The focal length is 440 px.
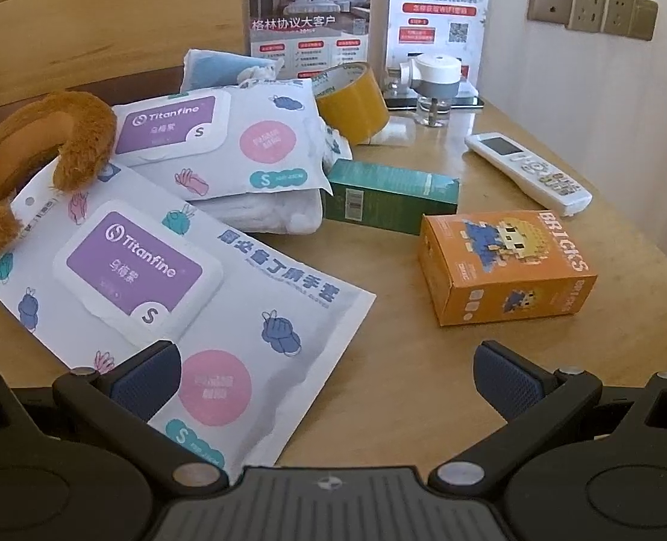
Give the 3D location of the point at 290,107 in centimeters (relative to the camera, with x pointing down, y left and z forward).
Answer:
(-13.2, 3.5, 34.5)

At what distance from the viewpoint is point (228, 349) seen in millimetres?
241

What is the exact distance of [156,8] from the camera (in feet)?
1.24

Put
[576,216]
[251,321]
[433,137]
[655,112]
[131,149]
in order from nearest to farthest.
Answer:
1. [251,321]
2. [131,149]
3. [576,216]
4. [433,137]
5. [655,112]

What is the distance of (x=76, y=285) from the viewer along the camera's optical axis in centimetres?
24.9

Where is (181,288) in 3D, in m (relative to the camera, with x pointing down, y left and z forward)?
(0.011, 0.088, 0.252)

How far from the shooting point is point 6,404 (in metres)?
0.06

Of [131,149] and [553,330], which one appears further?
[131,149]

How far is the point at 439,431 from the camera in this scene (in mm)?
241

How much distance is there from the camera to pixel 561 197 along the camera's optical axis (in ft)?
1.23

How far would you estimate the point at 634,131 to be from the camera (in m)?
0.79

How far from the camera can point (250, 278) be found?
265 mm

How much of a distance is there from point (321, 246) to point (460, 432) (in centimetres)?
18.3

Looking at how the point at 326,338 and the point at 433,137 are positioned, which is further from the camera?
the point at 433,137

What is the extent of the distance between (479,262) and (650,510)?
24.8cm

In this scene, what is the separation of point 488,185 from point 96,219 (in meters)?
0.36

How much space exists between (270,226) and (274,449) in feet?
0.53

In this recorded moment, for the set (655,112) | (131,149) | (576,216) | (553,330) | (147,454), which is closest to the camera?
(147,454)

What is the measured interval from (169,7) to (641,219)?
3.935ft

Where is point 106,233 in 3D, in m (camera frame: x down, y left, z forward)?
(-0.022, 0.148, 0.266)

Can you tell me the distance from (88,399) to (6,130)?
1.238 ft

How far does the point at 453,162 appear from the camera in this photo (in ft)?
1.52

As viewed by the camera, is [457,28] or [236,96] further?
[457,28]
